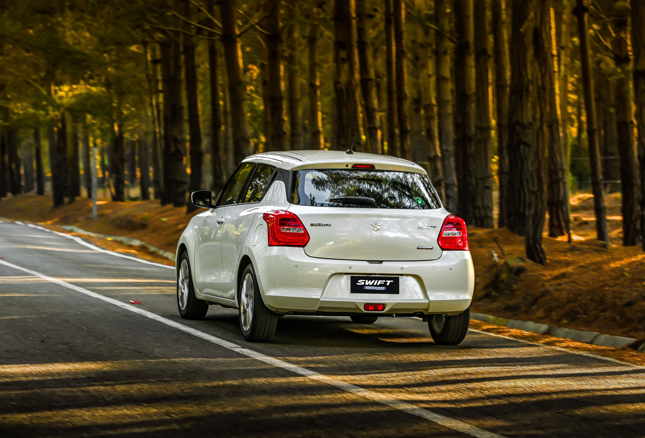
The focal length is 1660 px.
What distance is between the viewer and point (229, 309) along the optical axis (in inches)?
891

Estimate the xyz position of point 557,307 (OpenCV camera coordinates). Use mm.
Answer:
(3116, 1173, 22031)

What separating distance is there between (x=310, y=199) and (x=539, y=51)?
1324cm

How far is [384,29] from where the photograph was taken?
170 ft

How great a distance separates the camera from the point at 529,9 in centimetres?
2800

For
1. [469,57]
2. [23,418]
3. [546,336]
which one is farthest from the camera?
[469,57]

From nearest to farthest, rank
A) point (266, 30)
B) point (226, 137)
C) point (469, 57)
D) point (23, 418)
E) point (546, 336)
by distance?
1. point (23, 418)
2. point (546, 336)
3. point (469, 57)
4. point (266, 30)
5. point (226, 137)

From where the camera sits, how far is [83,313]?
65.4 feet

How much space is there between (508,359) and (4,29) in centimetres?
6111

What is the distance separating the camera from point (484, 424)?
35.1 feet

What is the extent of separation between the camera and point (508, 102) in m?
33.2

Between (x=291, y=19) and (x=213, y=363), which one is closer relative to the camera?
(x=213, y=363)

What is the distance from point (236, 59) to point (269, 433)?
3722cm

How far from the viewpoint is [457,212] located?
58.0 metres

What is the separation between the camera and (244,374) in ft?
43.5

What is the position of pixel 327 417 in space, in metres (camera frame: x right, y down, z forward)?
(0.03, 1.29, 10.77)

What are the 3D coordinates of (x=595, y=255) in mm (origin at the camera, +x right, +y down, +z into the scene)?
(4728, 632, 28844)

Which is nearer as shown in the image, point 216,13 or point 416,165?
point 416,165

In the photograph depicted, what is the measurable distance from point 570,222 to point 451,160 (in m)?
5.73

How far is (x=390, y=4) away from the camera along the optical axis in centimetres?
4491

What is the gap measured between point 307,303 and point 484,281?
10.9m

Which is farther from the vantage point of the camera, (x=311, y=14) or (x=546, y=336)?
(x=311, y=14)

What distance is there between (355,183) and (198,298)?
4.10 m
